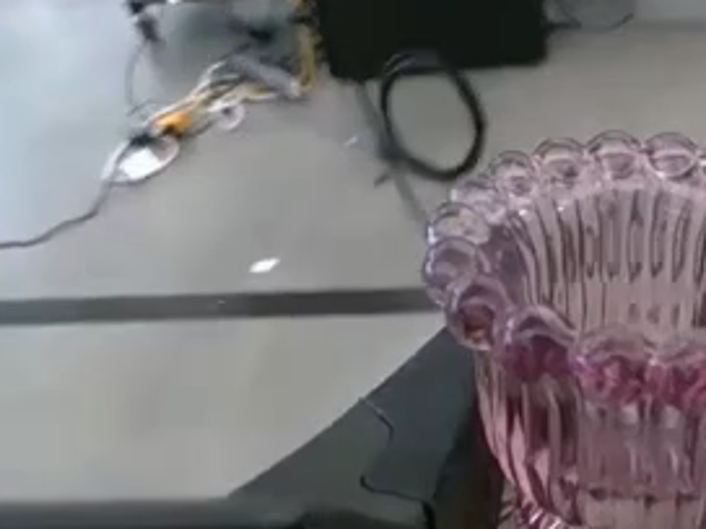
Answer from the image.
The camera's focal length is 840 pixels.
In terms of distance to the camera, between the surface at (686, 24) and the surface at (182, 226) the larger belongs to the surface at (686, 24).
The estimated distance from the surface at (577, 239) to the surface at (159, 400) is 1.57 m.
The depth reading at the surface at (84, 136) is 2.35 m.
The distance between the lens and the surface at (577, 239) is 0.09 m.
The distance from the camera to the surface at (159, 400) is 1.60 m.
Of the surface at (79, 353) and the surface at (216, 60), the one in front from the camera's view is the surface at (79, 353).
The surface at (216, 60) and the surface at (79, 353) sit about 1.10 m from each other.
